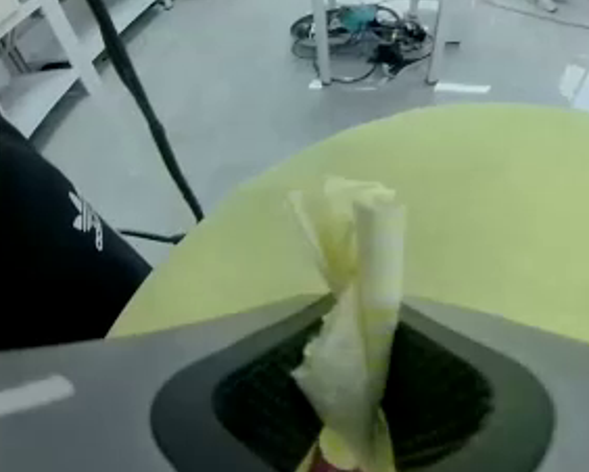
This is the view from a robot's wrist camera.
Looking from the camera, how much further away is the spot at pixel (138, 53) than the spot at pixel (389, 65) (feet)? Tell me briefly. By about 1.4 ft.
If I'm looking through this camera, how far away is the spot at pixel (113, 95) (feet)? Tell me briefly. Roughly 4.9 ft.
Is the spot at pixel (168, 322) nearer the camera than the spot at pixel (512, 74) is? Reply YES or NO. YES.
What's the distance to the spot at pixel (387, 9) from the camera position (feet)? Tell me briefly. Roughly 4.3 ft.
